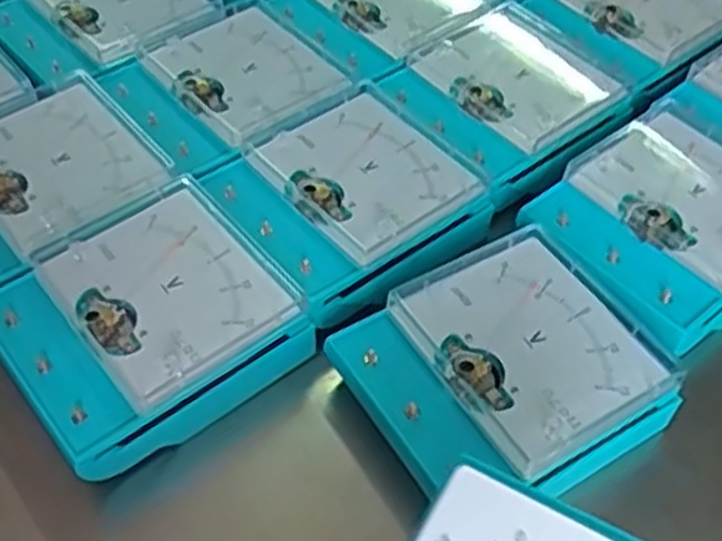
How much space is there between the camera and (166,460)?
0.371m

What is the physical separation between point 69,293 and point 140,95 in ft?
0.445

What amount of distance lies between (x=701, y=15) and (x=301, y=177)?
0.873 ft

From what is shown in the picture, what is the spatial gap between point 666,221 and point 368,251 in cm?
14.4

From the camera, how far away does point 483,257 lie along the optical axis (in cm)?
39.4

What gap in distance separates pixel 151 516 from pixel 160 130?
195 mm

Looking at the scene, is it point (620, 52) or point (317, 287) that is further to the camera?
point (620, 52)

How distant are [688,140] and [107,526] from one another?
0.337 m

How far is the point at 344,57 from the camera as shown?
49.0 centimetres

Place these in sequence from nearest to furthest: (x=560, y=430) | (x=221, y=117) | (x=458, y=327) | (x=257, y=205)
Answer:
1. (x=560, y=430)
2. (x=458, y=327)
3. (x=257, y=205)
4. (x=221, y=117)

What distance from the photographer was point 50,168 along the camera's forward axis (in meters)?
0.425

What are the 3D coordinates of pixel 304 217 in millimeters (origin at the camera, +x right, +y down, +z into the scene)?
(-27, -25, 416)

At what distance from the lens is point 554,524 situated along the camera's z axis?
0.770 ft

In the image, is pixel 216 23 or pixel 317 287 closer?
pixel 317 287

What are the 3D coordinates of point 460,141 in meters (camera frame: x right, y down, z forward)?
(0.051, -0.067, 0.446)

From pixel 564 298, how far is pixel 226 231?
157 mm

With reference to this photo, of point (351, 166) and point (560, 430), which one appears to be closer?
point (560, 430)

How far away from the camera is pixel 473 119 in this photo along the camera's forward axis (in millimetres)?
460

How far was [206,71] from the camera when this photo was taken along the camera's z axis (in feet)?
1.570

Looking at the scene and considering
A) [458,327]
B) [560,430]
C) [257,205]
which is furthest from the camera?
[257,205]

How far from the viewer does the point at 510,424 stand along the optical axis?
1.118 ft

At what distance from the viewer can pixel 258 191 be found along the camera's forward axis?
421 mm

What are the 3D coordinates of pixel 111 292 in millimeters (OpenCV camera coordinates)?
(-109, 10, 379)
